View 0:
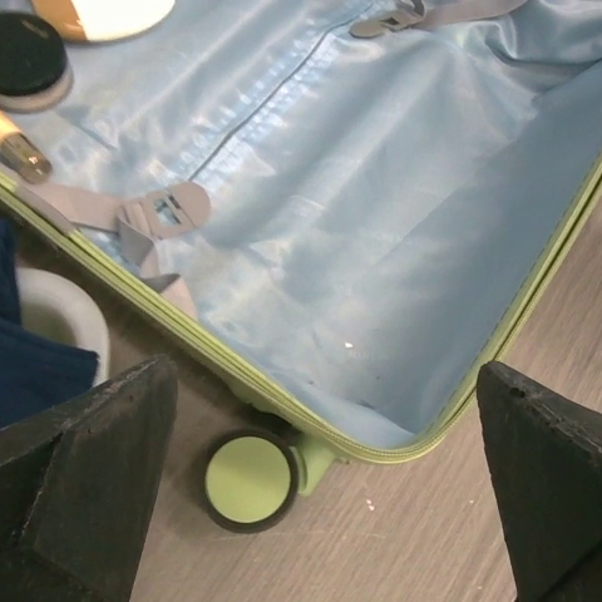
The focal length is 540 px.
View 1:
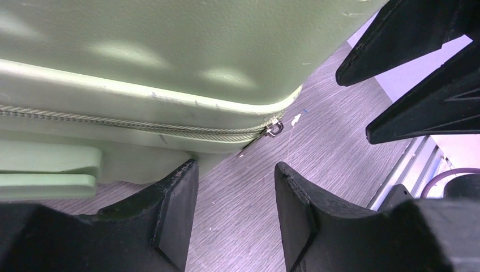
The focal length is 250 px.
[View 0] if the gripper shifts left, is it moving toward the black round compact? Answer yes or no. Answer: yes
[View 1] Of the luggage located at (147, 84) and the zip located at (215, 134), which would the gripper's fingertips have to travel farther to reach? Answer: luggage
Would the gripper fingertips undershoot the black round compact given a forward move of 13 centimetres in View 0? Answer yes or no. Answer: yes
